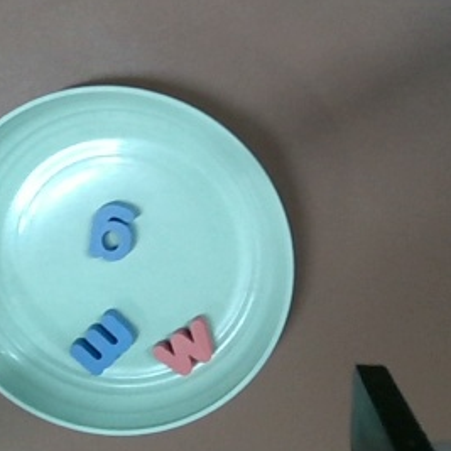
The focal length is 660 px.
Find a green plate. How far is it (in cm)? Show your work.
Location: (22, 284)
Opposite edges: (113, 86), (113, 433)
Size in pixels = 433 - 86 = 347 px
Real size ≈ 19.8 cm
Distance from the camera = focal length * real size / size in pixels = 660 * 19.8 / 347 = 37.7 cm
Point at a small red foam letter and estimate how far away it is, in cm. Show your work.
Location: (188, 345)
Opposite edges: (164, 364), (209, 334)
Size in pixels = sqrt((209 - 164)^2 + (364 - 334)^2) = 54 px
Real size ≈ 3.2 cm
Distance from the camera = focal length * real size / size in pixels = 660 * 3.2 / 54 = 39.1 cm
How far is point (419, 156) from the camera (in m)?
0.361
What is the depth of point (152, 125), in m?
0.358
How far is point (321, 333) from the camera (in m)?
0.382
